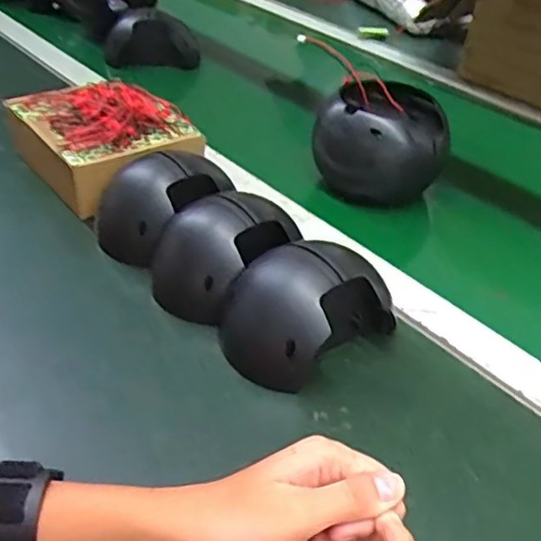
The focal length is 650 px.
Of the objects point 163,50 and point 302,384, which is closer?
point 302,384

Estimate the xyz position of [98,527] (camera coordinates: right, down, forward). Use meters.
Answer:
(-0.077, 0.116, 0.288)

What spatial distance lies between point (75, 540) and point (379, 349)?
0.823 feet

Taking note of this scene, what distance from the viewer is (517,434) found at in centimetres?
41.8

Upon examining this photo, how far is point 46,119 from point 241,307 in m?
0.282

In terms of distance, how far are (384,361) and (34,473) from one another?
24.8cm

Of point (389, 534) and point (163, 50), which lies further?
point (163, 50)

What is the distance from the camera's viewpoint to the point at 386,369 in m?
0.450

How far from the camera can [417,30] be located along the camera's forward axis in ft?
3.474

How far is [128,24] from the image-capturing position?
845mm

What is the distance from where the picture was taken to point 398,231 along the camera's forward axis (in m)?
0.683

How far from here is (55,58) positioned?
865 millimetres

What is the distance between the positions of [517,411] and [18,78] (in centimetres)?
72.8

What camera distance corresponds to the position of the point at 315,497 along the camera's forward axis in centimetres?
28.7

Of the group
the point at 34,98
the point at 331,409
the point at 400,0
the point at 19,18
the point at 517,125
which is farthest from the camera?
the point at 400,0

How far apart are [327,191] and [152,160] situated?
20.1 cm

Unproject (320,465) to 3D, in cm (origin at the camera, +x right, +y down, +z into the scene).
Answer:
(2.4, 9.1, 29.9)

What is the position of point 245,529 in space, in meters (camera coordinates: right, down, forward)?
(-0.011, 0.112, 0.276)

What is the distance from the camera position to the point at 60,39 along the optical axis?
3.224ft

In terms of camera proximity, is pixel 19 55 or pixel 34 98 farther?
pixel 19 55

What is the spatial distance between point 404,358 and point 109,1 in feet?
2.330

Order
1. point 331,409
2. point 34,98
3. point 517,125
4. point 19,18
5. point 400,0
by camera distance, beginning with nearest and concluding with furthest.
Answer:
point 331,409, point 34,98, point 517,125, point 19,18, point 400,0

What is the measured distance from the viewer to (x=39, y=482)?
299 mm
